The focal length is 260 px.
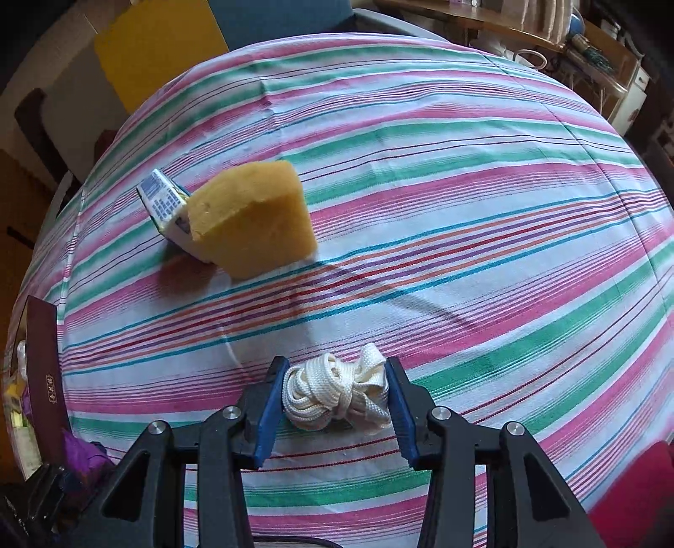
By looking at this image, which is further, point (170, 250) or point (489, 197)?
point (170, 250)

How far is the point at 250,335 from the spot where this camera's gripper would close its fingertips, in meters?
0.054

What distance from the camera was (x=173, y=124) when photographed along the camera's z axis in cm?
21.9

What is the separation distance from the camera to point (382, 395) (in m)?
0.102

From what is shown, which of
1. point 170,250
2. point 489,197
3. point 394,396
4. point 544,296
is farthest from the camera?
point 170,250

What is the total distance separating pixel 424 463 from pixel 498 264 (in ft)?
0.395

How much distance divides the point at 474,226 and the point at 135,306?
25.8 centimetres

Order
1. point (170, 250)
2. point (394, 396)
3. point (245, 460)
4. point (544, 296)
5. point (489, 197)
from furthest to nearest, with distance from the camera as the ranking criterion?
1. point (170, 250)
2. point (489, 197)
3. point (544, 296)
4. point (394, 396)
5. point (245, 460)

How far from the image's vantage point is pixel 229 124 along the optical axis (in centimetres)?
21.8

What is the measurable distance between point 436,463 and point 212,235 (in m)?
0.121

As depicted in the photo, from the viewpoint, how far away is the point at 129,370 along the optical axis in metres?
0.148

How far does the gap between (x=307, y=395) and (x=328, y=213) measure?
112mm

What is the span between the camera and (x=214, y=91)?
0.679ft

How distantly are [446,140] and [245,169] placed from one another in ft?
0.530

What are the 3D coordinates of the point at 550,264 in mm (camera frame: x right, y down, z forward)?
(141, -19, 125)

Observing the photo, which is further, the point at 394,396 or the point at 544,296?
the point at 544,296

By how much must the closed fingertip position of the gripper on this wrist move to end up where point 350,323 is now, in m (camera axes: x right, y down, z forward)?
(0.007, -0.021, 0.008)

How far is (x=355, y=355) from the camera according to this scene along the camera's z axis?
131mm

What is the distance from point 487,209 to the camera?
14.5 cm

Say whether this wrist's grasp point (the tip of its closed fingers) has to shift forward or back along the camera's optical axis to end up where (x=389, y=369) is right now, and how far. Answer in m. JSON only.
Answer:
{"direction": "back", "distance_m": 0.024}

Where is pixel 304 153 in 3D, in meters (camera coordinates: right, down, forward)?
(-0.024, -0.111, 0.183)

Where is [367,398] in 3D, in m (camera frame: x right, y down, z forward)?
(0.014, 0.044, 0.102)

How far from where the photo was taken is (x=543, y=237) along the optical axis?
0.131 meters

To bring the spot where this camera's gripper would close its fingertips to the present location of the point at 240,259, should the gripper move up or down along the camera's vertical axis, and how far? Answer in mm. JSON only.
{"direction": "up", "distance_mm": 54}

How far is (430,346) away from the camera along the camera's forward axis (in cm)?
12.5

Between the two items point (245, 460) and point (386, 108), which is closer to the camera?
point (245, 460)

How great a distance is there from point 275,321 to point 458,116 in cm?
23.4
